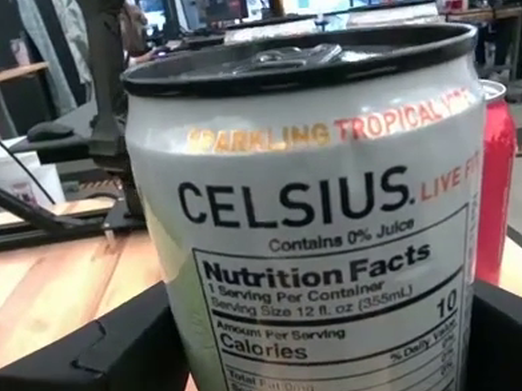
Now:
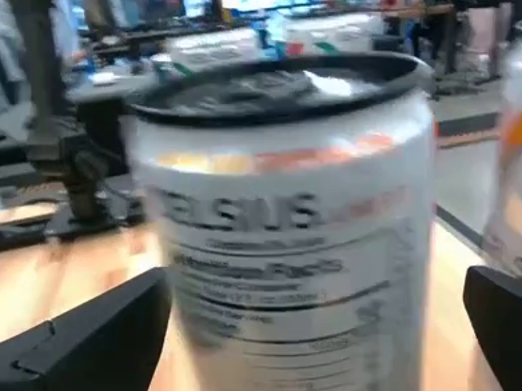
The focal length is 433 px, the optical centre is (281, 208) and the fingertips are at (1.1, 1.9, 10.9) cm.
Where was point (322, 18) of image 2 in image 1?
[385, 7]
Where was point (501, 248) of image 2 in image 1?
out of view
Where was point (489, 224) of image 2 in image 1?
out of view
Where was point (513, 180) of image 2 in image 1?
out of view
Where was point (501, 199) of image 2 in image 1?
out of view
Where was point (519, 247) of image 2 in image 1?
out of view
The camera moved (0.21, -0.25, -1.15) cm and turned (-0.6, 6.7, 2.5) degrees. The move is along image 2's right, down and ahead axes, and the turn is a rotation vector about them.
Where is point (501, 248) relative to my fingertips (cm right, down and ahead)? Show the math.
In image 1: out of view, so can't triangulate
Estimated depth ≈ 11.7 cm
Right of the camera = (x − centre x) × depth ÷ focal length = (501 − 281) × 11.7 ÷ 433 = 5.9 cm
Down from the camera = (y − centre y) × depth ÷ focal length = (248 − 208) × 11.7 ÷ 433 = 1.1 cm
Offset = (right, down, depth) − fingertips = (5.9, 1.1, 11.7) − (1.1, 1.9, 10.9) = (4.8, -0.8, 0.8) cm
Is that point where the fingertips would close? maybe
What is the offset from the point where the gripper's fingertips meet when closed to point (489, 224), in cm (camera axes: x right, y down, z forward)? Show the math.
In image 1: out of view, so can't triangulate
Estimated depth ≈ 12.4 cm
Right of the camera = (x − centre x) × depth ÷ focal length = (489 − 281) × 12.4 ÷ 433 = 6.0 cm
Down from the camera = (y − centre y) × depth ÷ focal length = (224 − 208) × 12.4 ÷ 433 = 0.5 cm
Offset = (right, down, depth) − fingertips = (6.0, 0.5, 12.4) − (1.1, 1.9, 10.9) = (4.9, -1.4, 1.5) cm
Is that point where the fingertips would close? no
